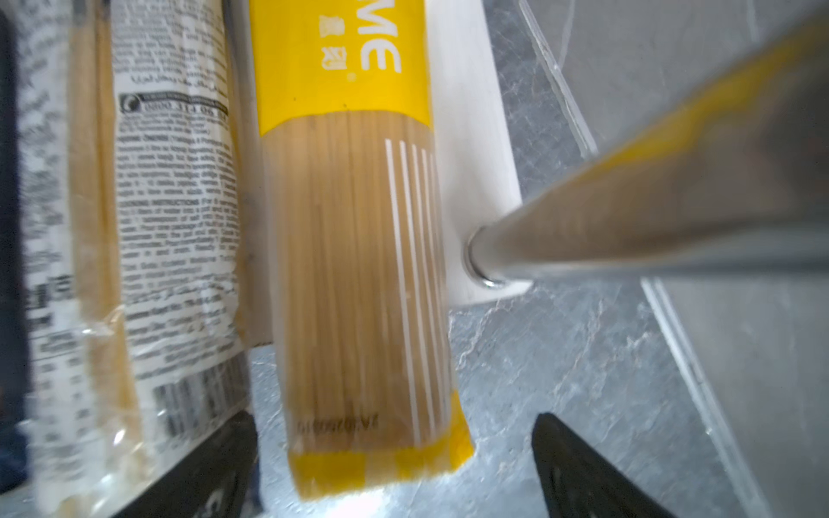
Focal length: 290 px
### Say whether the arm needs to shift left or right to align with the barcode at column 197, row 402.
Left.

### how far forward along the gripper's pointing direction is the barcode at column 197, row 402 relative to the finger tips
About 7 millimetres.

